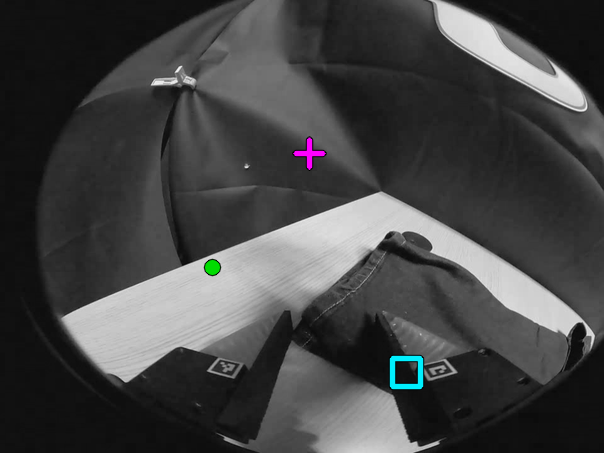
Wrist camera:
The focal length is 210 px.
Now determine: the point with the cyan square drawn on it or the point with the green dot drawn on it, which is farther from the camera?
The more distant is the point with the green dot drawn on it.
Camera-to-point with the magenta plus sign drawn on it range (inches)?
Somewhere near 16 in.
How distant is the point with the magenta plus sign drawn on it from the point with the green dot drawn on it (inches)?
About 12 in, straight-line.
